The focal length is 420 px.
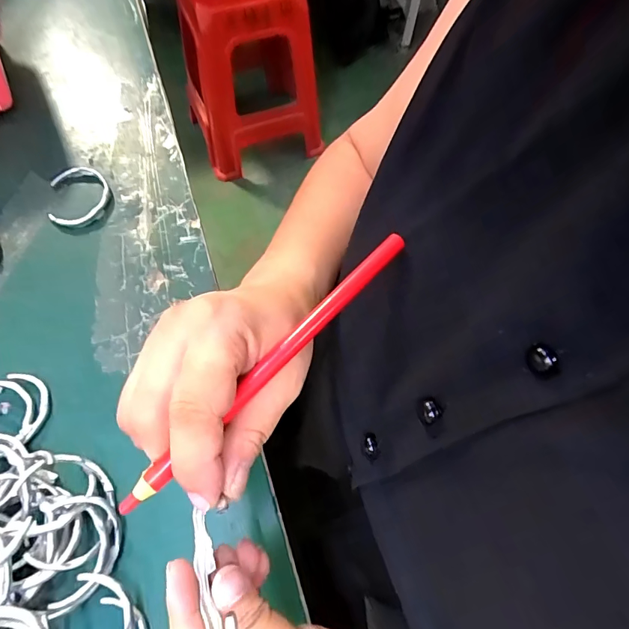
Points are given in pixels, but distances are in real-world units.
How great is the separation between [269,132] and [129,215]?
3.146 ft

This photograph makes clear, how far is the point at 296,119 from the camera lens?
124.6 centimetres

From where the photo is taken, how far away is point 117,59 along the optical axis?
1.510 feet

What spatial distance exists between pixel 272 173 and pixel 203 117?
25.8 cm

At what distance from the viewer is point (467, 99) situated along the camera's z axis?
194mm

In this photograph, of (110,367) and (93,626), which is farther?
(110,367)

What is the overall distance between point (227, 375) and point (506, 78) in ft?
0.577

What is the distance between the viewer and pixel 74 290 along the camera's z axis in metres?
0.351

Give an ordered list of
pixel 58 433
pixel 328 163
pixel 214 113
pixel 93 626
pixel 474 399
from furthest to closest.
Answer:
pixel 214 113
pixel 328 163
pixel 58 433
pixel 93 626
pixel 474 399

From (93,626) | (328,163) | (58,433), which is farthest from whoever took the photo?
(328,163)

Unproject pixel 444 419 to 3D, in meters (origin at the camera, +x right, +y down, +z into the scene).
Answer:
(0.053, 0.043, 0.171)

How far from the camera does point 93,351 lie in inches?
12.74

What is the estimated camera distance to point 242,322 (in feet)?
0.559

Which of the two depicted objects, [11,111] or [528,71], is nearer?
[528,71]

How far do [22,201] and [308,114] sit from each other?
1034mm

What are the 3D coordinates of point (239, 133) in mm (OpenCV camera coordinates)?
(-229, -551, 1272)

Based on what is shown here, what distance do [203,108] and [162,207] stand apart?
3.268ft

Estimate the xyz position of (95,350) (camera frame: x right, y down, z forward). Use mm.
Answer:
(-170, 28, 324)

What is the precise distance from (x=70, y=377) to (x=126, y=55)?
0.366 m

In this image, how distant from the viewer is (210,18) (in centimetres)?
98.0

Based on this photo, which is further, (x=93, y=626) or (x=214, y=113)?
(x=214, y=113)

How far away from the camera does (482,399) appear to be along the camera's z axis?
6.38 inches

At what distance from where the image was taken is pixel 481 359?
0.550ft
